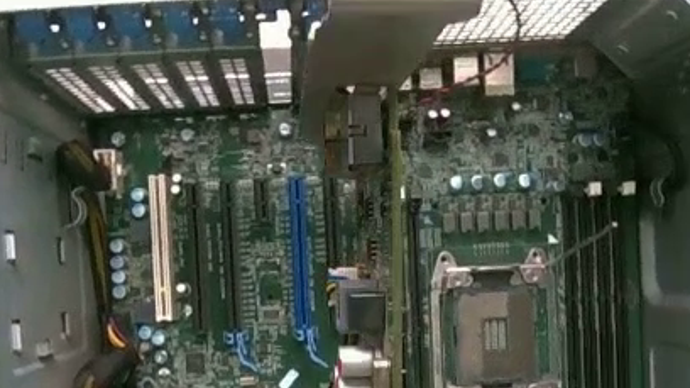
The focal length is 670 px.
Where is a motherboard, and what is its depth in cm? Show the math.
Position in the image: (237, 231)
Edges: (135, 328), (638, 303)
Size in pixels = sqrt((638 - 135)**2 + (328 - 303)**2) = 504 px
True size ~ 30.6 cm
Depth = focal length * true size / size in pixels = 670 * 30.6 / 504 = 40.7 cm
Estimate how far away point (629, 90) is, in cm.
40.2
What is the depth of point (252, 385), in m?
0.404
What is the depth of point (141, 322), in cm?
40.1
